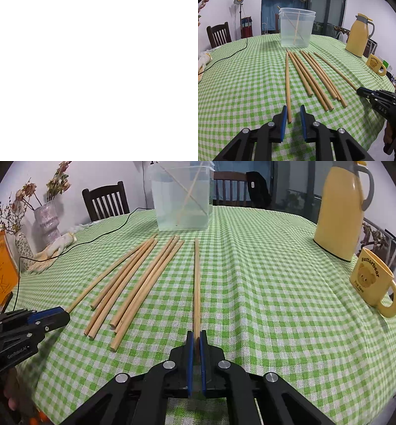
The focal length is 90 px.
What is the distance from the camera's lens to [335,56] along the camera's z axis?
338 millimetres

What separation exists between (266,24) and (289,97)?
3133 millimetres

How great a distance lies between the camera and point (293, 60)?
0.24m

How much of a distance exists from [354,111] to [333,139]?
107 mm

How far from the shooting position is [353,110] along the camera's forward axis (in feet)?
0.44

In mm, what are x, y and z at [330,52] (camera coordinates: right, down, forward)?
(155, -133, 362)

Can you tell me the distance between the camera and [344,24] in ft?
6.40

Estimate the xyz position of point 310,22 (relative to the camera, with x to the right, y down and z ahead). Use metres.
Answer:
(0.059, -0.244, 0.291)

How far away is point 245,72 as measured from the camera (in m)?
0.19

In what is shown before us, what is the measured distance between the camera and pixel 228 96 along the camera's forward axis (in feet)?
0.41

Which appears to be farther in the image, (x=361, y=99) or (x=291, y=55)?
(x=291, y=55)

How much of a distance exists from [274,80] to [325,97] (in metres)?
0.11

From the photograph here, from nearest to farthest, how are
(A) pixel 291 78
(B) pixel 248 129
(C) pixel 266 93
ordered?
(B) pixel 248 129
(C) pixel 266 93
(A) pixel 291 78

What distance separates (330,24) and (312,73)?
2.64 metres

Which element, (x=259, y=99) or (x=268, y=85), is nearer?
(x=259, y=99)

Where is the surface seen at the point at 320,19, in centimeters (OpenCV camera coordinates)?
(67.1, -170.8, 185.6)

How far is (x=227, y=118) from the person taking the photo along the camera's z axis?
93 mm

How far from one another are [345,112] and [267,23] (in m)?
3.24

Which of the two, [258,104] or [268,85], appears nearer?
[258,104]

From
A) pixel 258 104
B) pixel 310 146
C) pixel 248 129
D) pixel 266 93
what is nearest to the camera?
pixel 248 129

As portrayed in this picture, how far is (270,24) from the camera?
8.012ft

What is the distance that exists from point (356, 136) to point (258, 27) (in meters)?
2.05

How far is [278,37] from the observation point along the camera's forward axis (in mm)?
484
